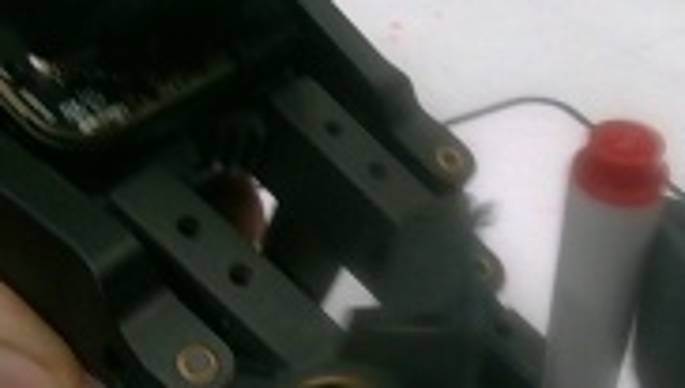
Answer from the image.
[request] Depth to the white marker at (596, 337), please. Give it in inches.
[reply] 3.5
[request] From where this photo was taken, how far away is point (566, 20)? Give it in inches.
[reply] 16.0
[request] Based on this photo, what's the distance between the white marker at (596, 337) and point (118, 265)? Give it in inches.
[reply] 2.4
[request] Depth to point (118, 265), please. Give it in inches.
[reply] 4.4
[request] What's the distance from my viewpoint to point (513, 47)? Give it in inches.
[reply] 15.3
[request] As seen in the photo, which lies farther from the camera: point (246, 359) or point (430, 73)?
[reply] point (430, 73)
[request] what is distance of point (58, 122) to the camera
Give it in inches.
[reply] 4.7
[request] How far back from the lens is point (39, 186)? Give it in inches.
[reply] 4.5
